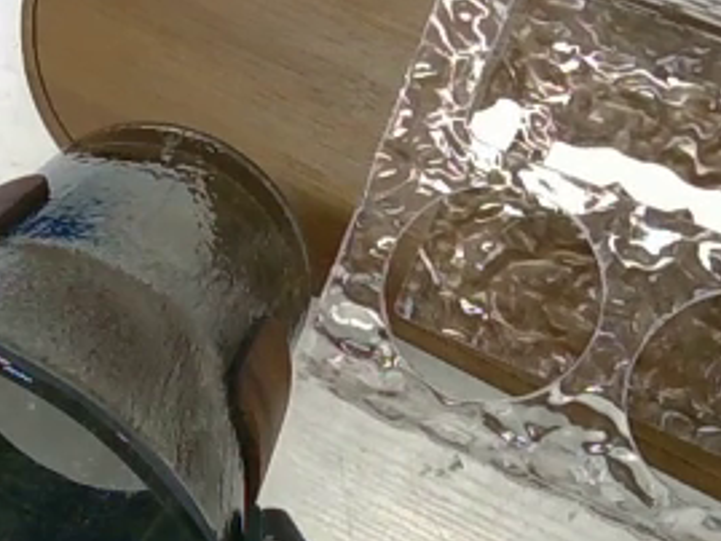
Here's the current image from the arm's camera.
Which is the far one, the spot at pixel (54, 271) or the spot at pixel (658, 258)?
The spot at pixel (658, 258).
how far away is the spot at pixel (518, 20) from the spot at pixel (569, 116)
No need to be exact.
About 0.02 m.
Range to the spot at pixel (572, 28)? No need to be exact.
About 0.18 m.
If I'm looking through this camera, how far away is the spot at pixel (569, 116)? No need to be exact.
About 0.18 m.
